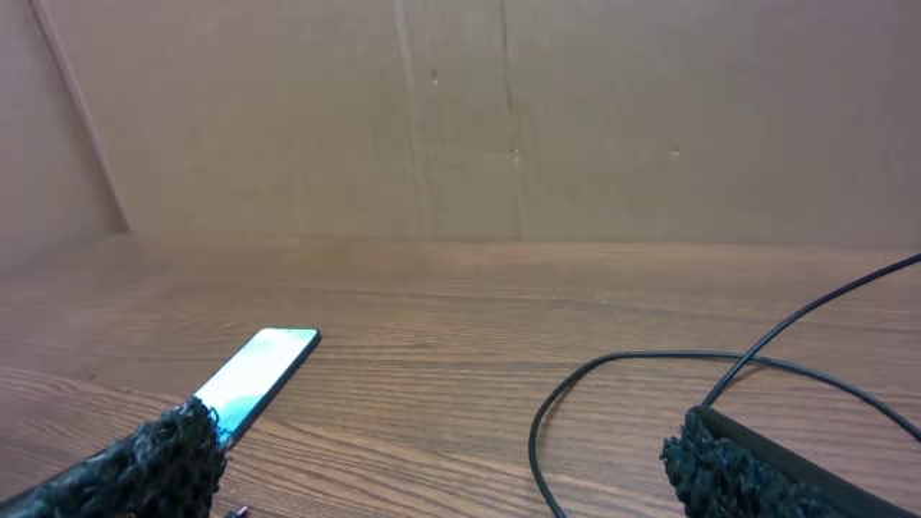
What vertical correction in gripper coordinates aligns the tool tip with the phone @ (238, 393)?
down 20.9 centimeters
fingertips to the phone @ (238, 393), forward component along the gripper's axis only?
about 25.0 centimeters
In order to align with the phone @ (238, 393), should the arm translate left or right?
left
